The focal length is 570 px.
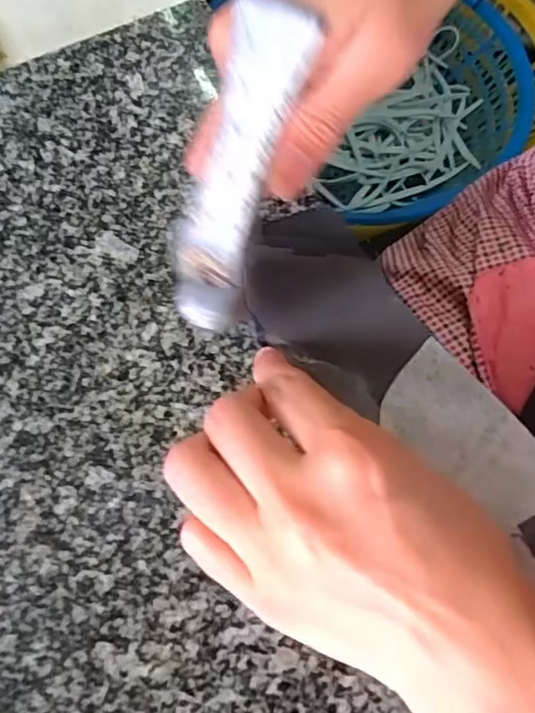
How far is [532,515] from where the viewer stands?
0.752ft

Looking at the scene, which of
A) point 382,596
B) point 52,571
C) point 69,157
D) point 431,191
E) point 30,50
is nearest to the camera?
point 382,596

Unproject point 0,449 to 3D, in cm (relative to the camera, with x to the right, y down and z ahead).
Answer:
(-11.7, 3.9, 25.2)

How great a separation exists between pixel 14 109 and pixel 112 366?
0.489 ft

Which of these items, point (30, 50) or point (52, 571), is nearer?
point (52, 571)

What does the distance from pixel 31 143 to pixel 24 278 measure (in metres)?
0.074

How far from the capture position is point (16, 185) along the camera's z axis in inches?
10.65

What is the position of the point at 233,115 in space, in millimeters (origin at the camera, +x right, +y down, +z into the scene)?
(-9, -63, 139)

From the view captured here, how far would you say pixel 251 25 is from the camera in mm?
121

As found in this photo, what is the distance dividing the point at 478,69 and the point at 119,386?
95.7 cm

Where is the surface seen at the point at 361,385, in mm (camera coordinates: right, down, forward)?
(41, 11, 261)

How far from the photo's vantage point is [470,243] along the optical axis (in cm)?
41.7

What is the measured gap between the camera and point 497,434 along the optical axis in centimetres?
24.7

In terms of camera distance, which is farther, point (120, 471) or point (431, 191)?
point (431, 191)

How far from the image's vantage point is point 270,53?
4.91 inches

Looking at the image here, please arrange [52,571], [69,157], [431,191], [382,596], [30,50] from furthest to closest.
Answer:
[431,191], [30,50], [69,157], [52,571], [382,596]

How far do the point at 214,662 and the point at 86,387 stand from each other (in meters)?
0.122

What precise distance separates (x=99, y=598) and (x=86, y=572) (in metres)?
0.011

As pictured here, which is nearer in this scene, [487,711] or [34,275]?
[487,711]

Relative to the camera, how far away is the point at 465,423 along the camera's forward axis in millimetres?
251

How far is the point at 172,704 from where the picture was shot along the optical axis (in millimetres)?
244

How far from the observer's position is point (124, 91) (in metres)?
0.282

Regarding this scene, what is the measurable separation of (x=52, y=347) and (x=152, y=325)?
0.047 meters
